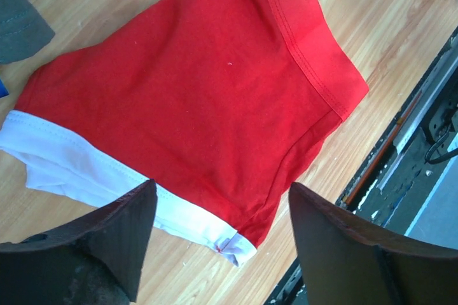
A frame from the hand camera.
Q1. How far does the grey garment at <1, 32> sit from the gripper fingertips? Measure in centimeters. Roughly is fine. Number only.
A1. 12

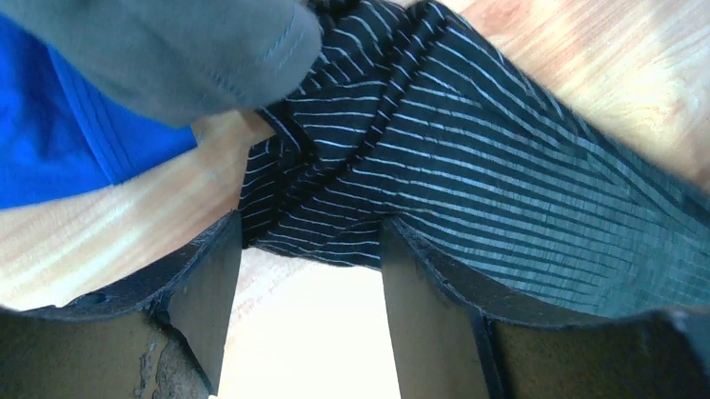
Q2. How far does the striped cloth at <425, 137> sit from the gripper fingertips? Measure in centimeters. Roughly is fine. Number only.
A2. 5

